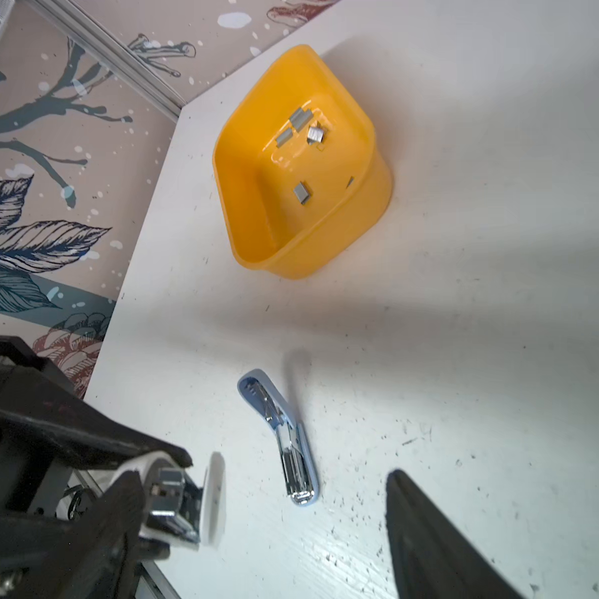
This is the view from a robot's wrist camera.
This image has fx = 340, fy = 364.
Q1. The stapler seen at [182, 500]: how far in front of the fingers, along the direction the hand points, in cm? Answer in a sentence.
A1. The remaining forward travel before the fingers are even with the stapler seen at [182, 500] is 1.6 centimeters.

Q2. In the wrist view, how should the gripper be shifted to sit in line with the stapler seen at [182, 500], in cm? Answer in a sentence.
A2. The planar move that aligns the end effector with the stapler seen at [182, 500] is 2.8 centimeters to the left and 2.9 centimeters down.

